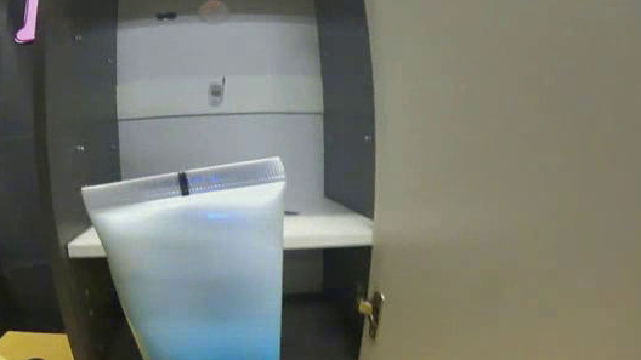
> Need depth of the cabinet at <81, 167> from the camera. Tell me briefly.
That's 40.1 cm.
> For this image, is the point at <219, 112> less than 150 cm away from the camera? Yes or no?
yes
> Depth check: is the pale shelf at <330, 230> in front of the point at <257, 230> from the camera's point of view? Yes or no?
no
